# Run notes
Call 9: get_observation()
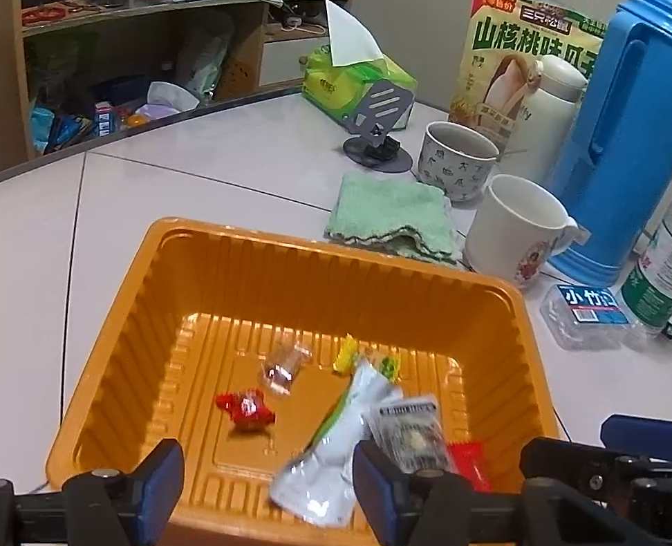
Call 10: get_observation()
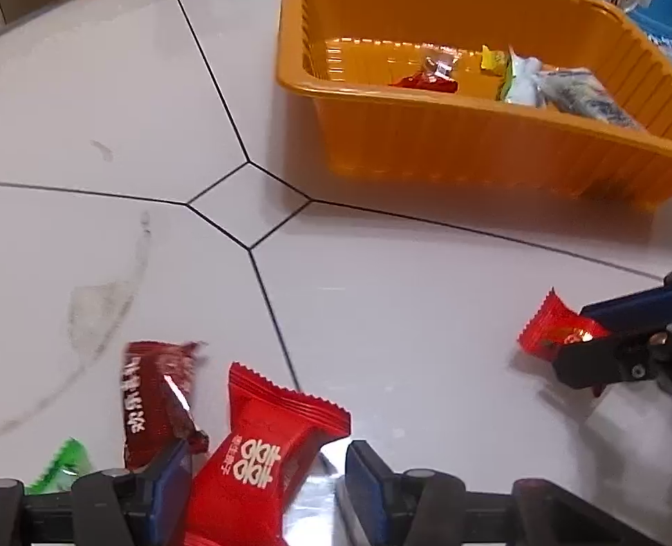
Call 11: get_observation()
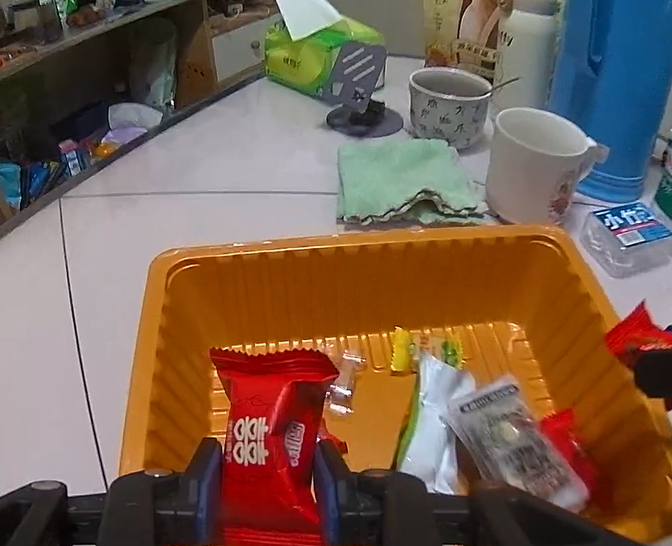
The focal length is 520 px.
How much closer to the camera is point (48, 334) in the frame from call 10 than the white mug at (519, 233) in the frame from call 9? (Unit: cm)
23.2 cm
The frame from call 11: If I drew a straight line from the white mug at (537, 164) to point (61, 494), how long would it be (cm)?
39.0 cm
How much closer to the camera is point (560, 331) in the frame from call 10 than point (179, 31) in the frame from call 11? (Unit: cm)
88.6 cm
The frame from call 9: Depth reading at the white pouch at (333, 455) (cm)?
28.5 cm
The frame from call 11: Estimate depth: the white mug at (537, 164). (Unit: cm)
38.2 cm
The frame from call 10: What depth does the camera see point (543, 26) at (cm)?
35.7 cm
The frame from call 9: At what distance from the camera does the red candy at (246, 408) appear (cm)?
29.8 cm
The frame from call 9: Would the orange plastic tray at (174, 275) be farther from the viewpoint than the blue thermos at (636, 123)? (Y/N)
N
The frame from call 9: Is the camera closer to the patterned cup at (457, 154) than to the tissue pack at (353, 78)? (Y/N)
Y
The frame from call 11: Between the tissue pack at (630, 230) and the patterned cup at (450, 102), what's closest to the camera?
the tissue pack
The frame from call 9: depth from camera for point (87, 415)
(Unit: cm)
22.2 cm
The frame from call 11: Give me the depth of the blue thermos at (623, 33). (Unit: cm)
37.4 cm
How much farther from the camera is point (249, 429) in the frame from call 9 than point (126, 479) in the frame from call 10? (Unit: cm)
21.5 cm
